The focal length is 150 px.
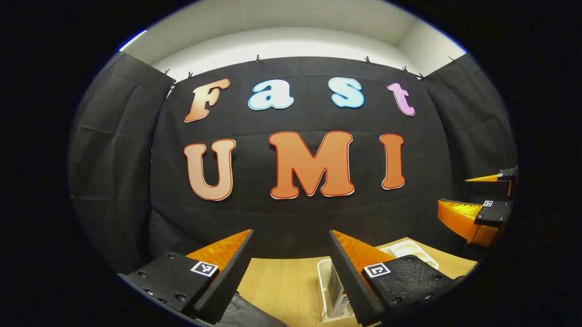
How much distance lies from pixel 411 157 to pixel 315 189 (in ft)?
2.043

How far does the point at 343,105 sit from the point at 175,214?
1200 millimetres

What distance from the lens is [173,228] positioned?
66.9 cm

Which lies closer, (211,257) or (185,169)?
(211,257)

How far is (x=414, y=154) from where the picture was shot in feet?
2.238

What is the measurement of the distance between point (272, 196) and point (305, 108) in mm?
498

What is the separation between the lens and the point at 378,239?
0.643 meters

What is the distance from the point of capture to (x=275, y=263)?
24.00 inches

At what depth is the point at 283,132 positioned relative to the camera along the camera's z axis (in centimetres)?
68.2

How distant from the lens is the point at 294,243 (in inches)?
26.17

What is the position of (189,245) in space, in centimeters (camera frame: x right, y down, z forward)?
(-65.3, 58.6, 65.9)

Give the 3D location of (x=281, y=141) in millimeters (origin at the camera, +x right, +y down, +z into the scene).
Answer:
(-45, -112, 674)

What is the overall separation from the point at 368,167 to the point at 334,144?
213mm

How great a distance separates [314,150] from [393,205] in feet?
1.819

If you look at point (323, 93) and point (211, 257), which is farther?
point (323, 93)

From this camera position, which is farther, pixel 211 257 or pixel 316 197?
pixel 316 197

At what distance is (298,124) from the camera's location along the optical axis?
2.262ft

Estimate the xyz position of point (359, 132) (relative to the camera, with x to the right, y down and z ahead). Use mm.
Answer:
(343, -179, 684)

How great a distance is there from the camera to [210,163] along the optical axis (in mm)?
686

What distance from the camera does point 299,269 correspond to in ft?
1.776

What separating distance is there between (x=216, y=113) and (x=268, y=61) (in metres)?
0.486
